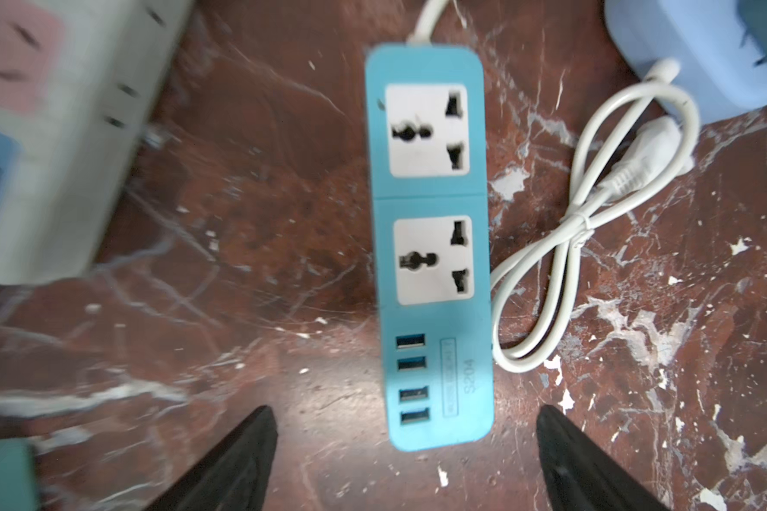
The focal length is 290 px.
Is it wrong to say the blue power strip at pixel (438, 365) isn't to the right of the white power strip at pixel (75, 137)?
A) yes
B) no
A

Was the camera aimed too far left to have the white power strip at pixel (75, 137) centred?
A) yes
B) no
B

